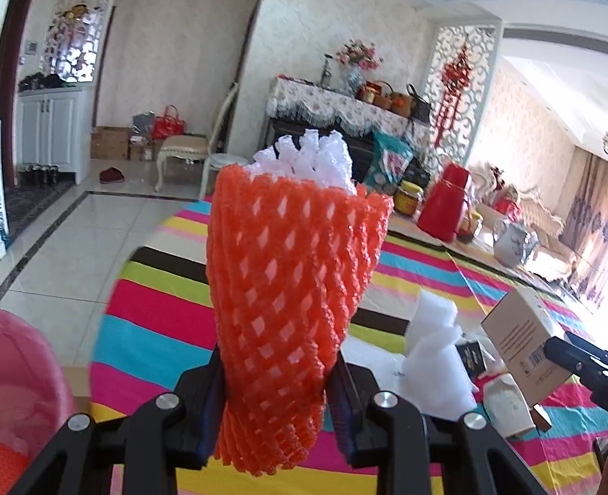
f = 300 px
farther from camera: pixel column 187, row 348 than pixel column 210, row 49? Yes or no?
No.
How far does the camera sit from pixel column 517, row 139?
About 3.39 meters.
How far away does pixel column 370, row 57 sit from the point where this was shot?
About 2.32 meters.
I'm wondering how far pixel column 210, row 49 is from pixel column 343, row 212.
About 4.21 meters.
